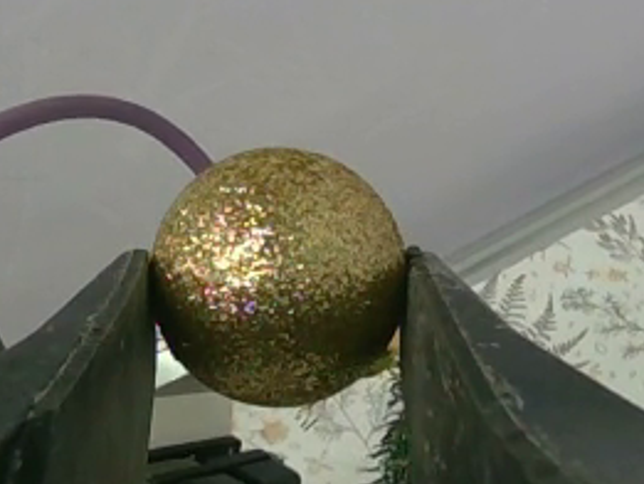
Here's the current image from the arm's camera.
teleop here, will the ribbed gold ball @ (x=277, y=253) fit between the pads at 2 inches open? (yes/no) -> Yes
